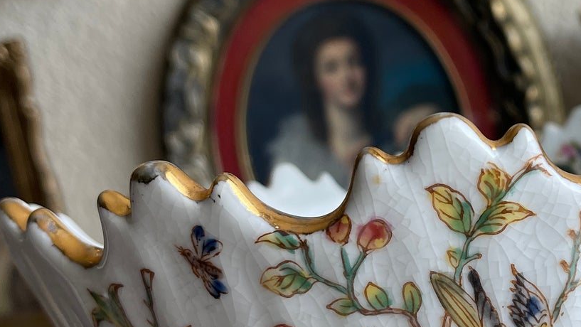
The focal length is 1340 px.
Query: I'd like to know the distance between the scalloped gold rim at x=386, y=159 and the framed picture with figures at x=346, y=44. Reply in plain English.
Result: The distance is about 0.344 meters.
